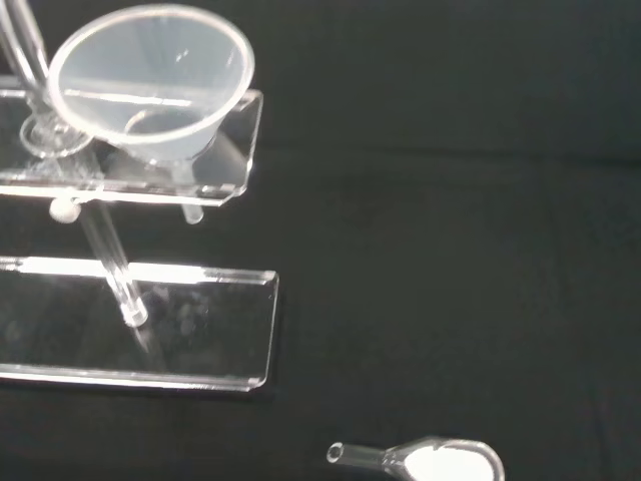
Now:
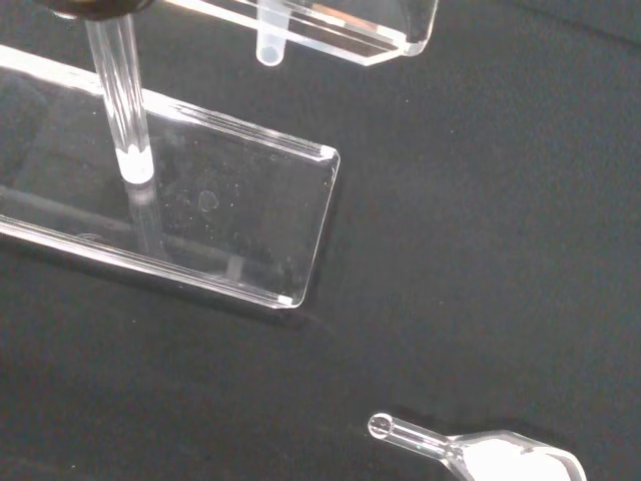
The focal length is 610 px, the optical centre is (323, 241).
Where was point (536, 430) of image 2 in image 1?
[457, 436]
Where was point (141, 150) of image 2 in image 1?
[135, 303]
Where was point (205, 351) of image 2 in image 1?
[200, 430]
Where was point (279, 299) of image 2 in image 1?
[249, 383]
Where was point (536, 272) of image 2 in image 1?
[437, 323]
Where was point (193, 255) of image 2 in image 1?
[183, 365]
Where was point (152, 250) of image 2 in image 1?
[154, 368]
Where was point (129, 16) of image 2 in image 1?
[107, 215]
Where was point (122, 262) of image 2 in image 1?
[133, 381]
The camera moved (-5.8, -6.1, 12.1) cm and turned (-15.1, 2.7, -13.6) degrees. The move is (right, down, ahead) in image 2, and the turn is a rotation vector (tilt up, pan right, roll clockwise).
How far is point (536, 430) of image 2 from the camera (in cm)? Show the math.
In image 1: (457, 436)
Lens distortion: small
Without the rotation = (457, 436) rotated by (15.1, -2.7, 13.6) degrees = (393, 290)
Parallax in x = 393 - 536 = -143 px
Pixels from centre = 393 - 323 = 70 px
Depth = (focal length * move right - pixels from centre * move ahead) / parallax = (610 * (-5.8) - 70 * 12.1) / (-143) = (-3538 - 847) / (-143) = -4385 / (-143) = 30.7 cm
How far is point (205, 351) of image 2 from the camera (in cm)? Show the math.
In image 1: (200, 430)
Lens distortion: small
Without the rotation = (200, 430) rotated by (15.1, -2.7, 13.6) degrees = (154, 230)
Parallax in y = 230 - 351 = -121 px
Pixels from centre = 230 - 241 = -11 px
Depth = (focal length * move down - pixels from centre * move ahead) / parallax = (610 * (-6.1) - (-11) * 12.1) / (-121) = (-3721 - (-133.1)) / (-121) = -3587.9 / (-121) = 29.7 cm
